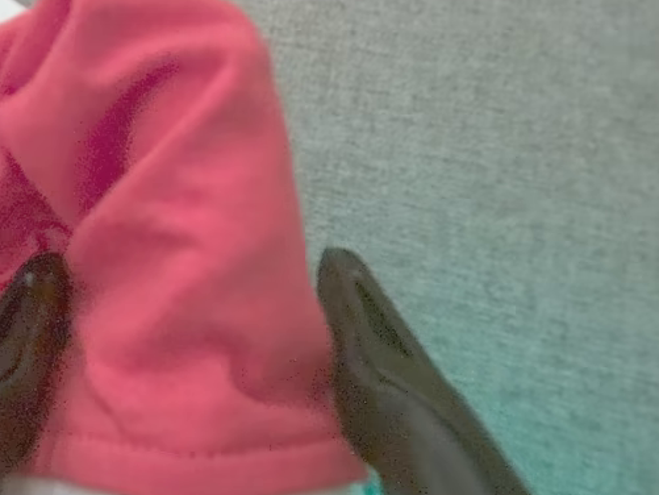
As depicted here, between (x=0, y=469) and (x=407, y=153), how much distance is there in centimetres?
9.5

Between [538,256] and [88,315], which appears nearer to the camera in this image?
[88,315]

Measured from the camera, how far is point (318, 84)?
141 millimetres

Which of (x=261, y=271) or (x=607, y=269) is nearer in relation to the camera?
(x=261, y=271)

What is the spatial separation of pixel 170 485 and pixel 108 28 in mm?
59

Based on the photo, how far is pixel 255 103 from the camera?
0.271ft

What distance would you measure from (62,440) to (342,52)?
10.0 cm

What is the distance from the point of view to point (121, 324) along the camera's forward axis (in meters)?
0.083

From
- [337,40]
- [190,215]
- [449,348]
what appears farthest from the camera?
[337,40]

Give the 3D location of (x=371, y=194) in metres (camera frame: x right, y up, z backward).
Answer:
(0.008, 0.011, -0.133)

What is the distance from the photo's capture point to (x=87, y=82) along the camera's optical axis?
0.080 m

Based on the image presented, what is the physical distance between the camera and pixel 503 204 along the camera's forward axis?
0.134 m

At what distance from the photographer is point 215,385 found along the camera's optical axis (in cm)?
8.3

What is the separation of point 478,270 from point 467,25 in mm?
56

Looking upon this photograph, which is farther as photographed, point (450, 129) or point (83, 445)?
point (450, 129)

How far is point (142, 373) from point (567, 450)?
0.248 feet

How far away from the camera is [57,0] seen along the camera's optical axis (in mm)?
81

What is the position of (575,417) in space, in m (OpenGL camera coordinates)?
(0.041, -0.029, -0.123)

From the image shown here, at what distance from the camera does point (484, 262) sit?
13.0cm

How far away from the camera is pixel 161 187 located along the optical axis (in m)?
0.081

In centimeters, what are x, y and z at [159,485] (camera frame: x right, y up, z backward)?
(-2.1, -3.0, -8.0)

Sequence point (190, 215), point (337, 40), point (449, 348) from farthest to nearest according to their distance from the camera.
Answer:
point (337, 40) > point (449, 348) > point (190, 215)

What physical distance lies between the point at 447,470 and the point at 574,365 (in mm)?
58
